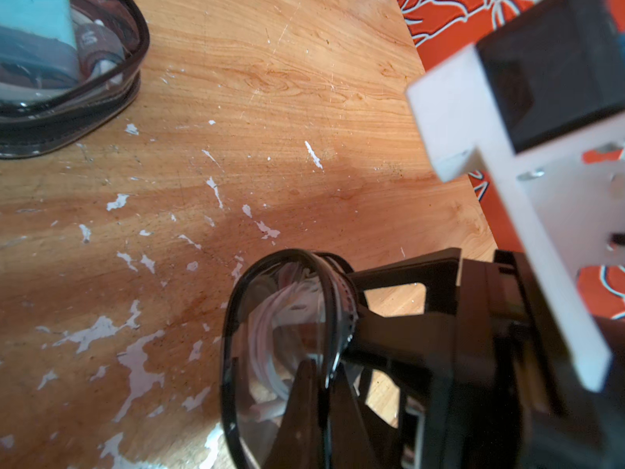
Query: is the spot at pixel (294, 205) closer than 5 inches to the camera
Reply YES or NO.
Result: NO
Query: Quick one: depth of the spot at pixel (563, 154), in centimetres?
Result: I'd say 6.7 centimetres.
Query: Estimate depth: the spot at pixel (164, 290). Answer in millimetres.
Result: Maybe 149 millimetres.
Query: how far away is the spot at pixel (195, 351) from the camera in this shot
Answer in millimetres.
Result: 149 millimetres from the camera.
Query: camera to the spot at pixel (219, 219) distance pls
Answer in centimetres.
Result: Close to 17.8 centimetres.
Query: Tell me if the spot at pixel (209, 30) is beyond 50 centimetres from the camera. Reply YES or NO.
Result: NO
